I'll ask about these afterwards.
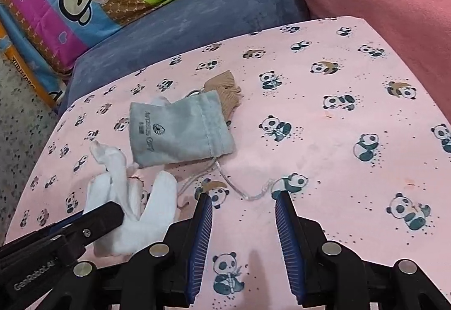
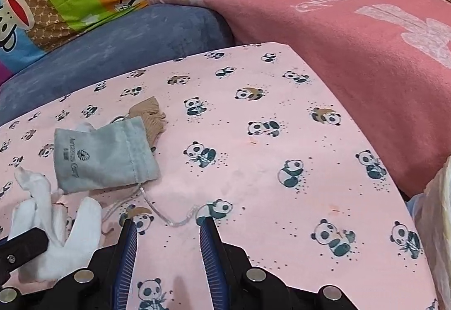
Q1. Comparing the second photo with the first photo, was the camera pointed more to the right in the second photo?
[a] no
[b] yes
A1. b

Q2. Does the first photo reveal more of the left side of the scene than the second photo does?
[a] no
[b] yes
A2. b

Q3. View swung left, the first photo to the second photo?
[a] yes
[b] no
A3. b

